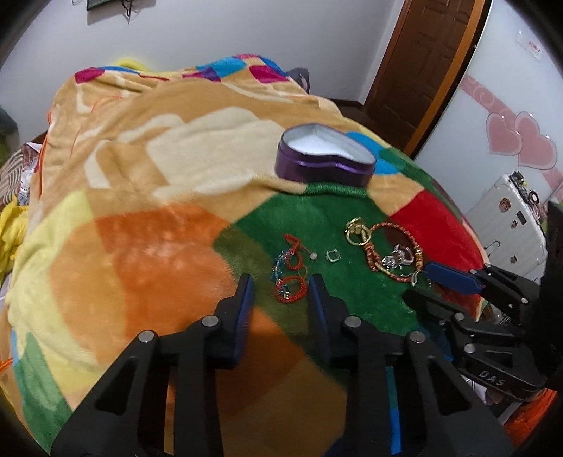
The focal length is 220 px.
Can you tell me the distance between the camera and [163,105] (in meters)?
0.235

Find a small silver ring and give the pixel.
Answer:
(332,256)

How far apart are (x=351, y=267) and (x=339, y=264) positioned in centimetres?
1.0

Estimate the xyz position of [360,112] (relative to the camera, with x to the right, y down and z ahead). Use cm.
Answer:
(80.4, -117.2, 189.7)

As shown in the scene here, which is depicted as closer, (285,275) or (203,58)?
(285,275)

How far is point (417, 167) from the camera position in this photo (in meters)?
0.306

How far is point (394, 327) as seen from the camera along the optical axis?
0.122 metres

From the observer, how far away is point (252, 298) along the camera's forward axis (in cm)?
11.0

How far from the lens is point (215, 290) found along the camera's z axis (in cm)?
10.6

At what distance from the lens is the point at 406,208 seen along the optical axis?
0.203 meters

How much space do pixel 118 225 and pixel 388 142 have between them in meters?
1.944

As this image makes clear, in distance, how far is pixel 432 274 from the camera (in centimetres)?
15.4

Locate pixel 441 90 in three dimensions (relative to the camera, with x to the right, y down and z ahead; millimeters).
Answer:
(797, -680, 692)

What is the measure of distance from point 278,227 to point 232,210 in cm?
3.9

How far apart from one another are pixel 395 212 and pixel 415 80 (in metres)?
1.887

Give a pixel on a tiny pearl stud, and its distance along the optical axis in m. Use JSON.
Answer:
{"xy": [313, 256], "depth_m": 0.153}

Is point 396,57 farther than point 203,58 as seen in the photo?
Yes

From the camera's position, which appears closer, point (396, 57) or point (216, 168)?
point (216, 168)

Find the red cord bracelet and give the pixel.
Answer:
(290, 292)

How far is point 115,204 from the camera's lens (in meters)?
0.122
